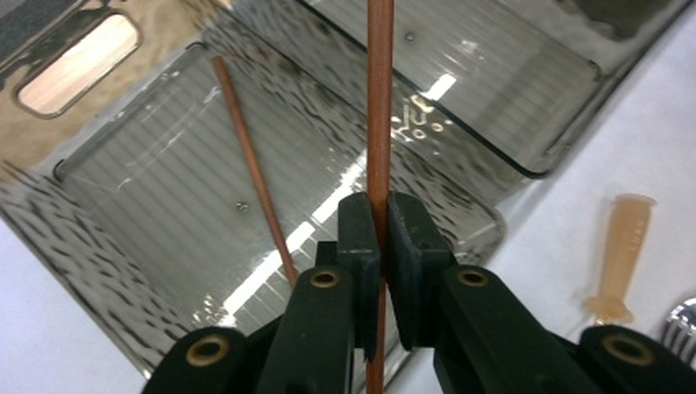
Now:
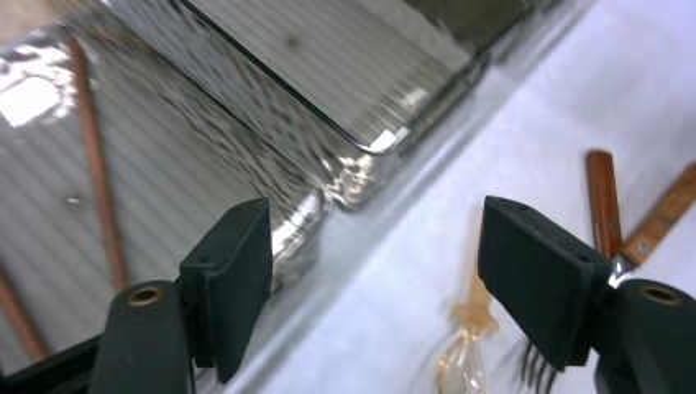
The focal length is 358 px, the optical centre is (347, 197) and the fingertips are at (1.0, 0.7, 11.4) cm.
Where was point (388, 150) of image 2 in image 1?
[546, 170]
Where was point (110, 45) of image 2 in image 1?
[247, 59]
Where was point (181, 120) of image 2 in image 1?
[324, 132]
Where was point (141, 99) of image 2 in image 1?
[282, 111]
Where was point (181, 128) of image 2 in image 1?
[321, 138]
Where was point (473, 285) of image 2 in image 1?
[603, 277]
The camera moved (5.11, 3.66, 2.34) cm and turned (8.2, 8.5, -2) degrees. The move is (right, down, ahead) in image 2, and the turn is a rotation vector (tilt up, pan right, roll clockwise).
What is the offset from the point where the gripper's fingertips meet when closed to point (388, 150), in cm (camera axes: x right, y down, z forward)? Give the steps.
Match in image 1: (546, 170)
Lens distortion: small
Without the rotation = (546, 170) rotated by (-8.2, -8.5, 2) degrees = (481, 227)
Disparity in x = 481 - 388 = 93 px
Pixels from centre = 481 - 347 = 134 px
Depth = (focal length * move right - pixels from centre * move ahead) / disparity = (358 * 5.11 - 134 * 2.34) / 93 = (1829.38 - 313.56) / 93 = 1515.82 / 93 = 16.3 cm
Right of the camera = (x - centre x) * depth / focal length = (388 - 347) * 16.3 / 358 = 1.9 cm
Down from the camera = (y - centre y) * depth / focal length = (150 - 197) * 16.3 / 358 = -2.1 cm
From the fingertips = (right, down, depth) - fingertips = (1.9, -2.1, 16.3) - (1.0, 0.7, 11.4) = (0.9, -2.8, 4.9) cm
Between the fingers? no
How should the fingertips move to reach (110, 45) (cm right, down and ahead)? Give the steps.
Match in image 1: (247, 59)
Lens distortion: small
Without the rotation = (247, 59) rotated by (-8.2, -8.5, 2) degrees = (197, 105)
Disparity in x = 197 - 110 = 87 px
Pixels from centre = 197 - 347 = -150 px
Depth = (focal length * move right - pixels from centre * move ahead) / disparity = (358 * 5.11 - (-150) * 2.34) / 87 = (1829.38 - (-351)) / 87 = 2180.38 / 87 = 25.1 cm
Right of the camera ≈ -16.9 cm
Down from the camera ≈ -10.8 cm
From the fingertips = (right, down, depth) - fingertips = (-16.9, -10.8, 25.1) - (1.0, 0.7, 11.4) = (-17.9, -11.5, 13.7) cm
Between the fingers? no
